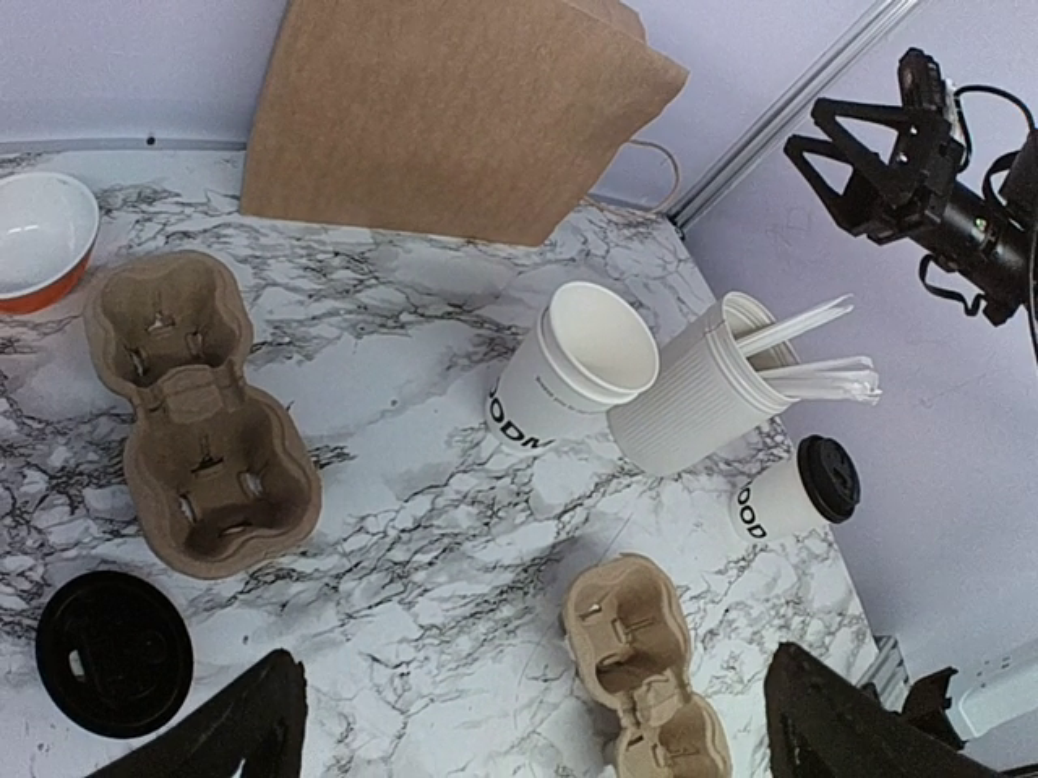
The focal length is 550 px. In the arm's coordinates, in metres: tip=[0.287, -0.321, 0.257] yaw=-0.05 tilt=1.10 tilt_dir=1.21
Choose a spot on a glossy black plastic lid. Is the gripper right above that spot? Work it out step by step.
Glossy black plastic lid: at (114, 644)
Going straight down, the gripper lands at: (317, 695)
Error right in the image ≈ -0.121 m
Error up in the image ≈ 0.004 m
Image right, in the arm's axes = (cos(yaw), sin(yaw)) = (cos(-0.05), sin(-0.05)) = (0.999, -0.050)
Image up, in the arm's axes = (-sin(yaw), cos(yaw)) = (0.050, 0.999)
Move = error right × image right + error up × image up = -0.121 × (0.999, -0.050) + 0.004 × (0.050, 0.999) = (-0.121, 0.010) m
Target = tip + move = (0.287, -0.321) + (-0.121, 0.010) = (0.166, -0.311) m
Distance to move = √((-0.121)² + 0.010²) = 0.121 m
Lined up (within 0.02 m)? 0.121 ≥ 0.02, so no
